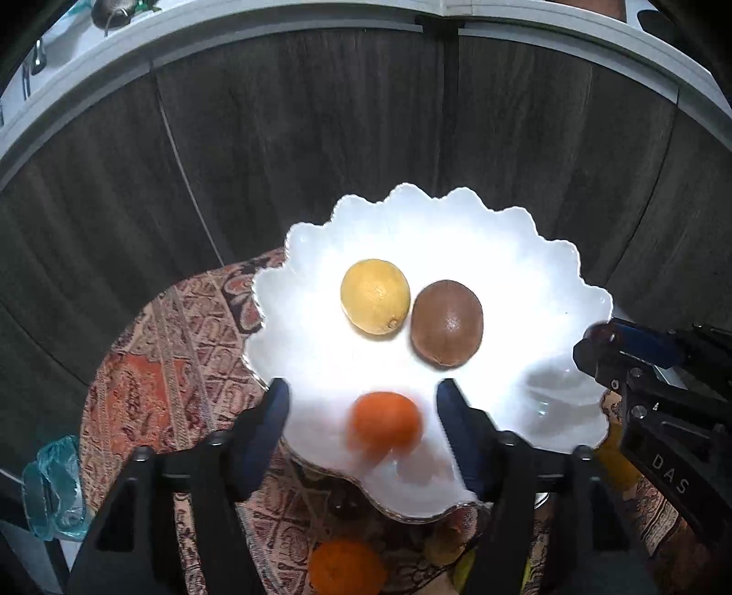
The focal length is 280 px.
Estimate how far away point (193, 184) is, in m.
0.29
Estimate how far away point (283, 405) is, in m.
0.10
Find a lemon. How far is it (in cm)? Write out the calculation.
Position in the image: (374, 290)
Opposite edges: (375, 259), (375, 334)
Size in pixels = 334 - 259 = 75 px
Real size ~ 5.7 cm
Depth = focal length * real size / size in pixels = 280 * 5.7 / 75 = 21.3 cm
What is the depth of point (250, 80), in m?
0.24
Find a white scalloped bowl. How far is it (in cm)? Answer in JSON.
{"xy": [522, 376], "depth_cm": 19.9}
